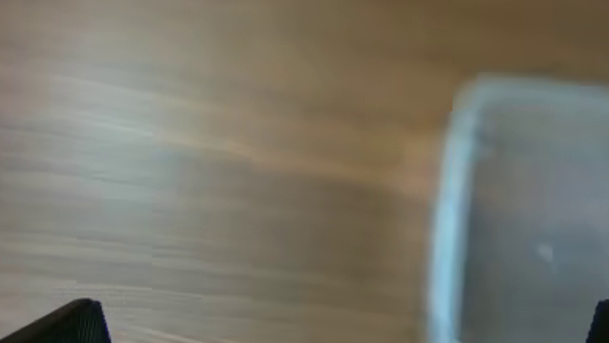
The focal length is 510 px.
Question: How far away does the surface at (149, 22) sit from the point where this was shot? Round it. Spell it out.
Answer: Thirty-seven centimetres.

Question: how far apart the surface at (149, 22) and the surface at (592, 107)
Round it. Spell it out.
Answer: Thirty-three centimetres.

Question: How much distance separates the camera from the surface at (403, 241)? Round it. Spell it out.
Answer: Thirty-five centimetres.

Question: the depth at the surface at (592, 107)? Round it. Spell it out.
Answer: Thirty-five centimetres.

